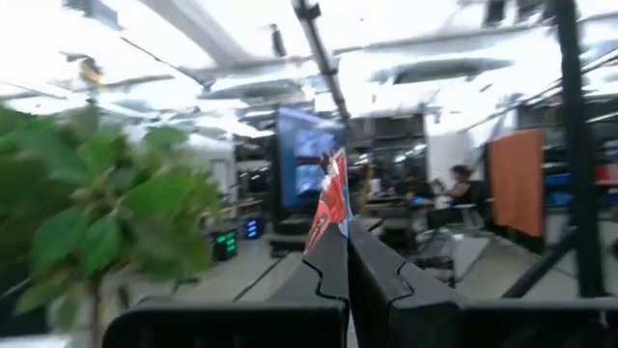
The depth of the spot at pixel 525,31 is 4.223 m.
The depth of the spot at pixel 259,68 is 4.516 m.
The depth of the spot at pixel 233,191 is 5.091 m.
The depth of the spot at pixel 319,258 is 0.077 m.
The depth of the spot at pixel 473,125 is 5.013 m.
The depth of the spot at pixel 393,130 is 5.176 m.
